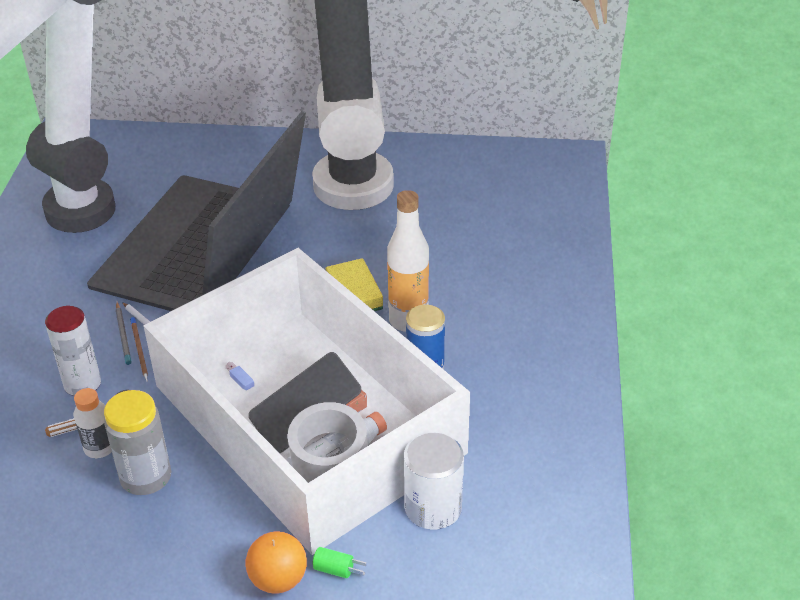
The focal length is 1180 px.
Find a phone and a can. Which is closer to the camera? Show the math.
Phone: pixel (302, 396), depth ≈ 160.9 cm
Can: pixel (433, 480), depth ≈ 143.4 cm
Depths: 143.4 < 160.9
Closer: can
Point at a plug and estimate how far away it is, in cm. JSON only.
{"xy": [240, 376], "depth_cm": 169.1}
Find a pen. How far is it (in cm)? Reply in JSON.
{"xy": [139, 348], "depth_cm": 174.6}
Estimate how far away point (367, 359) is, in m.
1.689
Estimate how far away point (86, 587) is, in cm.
144.7
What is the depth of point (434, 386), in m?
1.562
